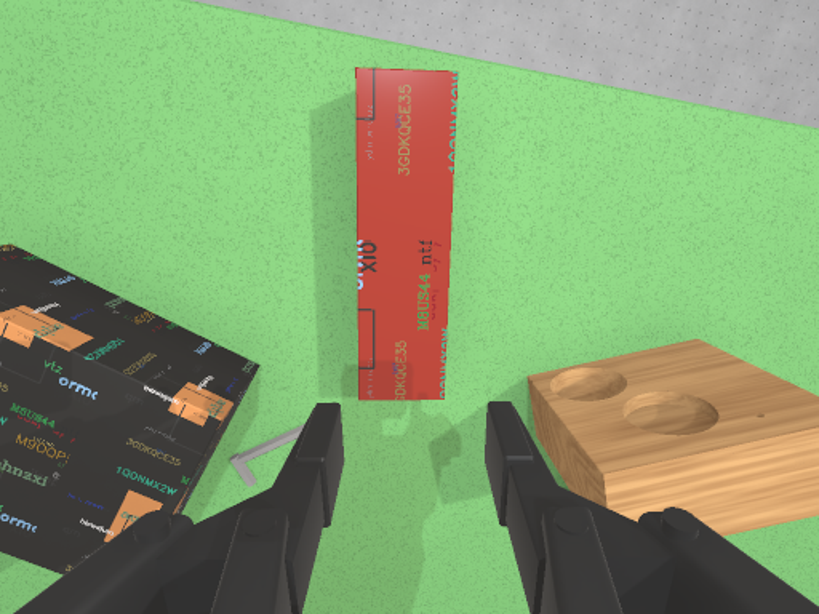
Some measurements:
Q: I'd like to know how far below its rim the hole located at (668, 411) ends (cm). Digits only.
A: 1
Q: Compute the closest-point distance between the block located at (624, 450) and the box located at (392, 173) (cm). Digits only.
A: 7
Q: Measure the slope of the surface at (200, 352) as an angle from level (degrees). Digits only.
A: 90
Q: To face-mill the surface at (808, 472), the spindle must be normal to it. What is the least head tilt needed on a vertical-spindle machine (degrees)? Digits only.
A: 0
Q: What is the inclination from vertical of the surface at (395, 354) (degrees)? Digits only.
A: 90
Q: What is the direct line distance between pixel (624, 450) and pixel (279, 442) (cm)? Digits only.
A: 23
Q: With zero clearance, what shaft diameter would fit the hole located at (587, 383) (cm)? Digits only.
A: 5
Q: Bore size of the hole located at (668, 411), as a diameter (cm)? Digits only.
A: 5
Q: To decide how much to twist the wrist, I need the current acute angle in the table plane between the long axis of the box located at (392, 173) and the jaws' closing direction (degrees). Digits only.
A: 88
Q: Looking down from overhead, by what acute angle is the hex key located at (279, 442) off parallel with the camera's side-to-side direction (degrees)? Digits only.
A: 25
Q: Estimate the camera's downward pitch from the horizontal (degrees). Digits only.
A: 75
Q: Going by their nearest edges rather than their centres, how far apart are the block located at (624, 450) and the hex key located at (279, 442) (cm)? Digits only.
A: 16
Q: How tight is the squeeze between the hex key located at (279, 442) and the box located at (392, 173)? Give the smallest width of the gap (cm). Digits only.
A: 6
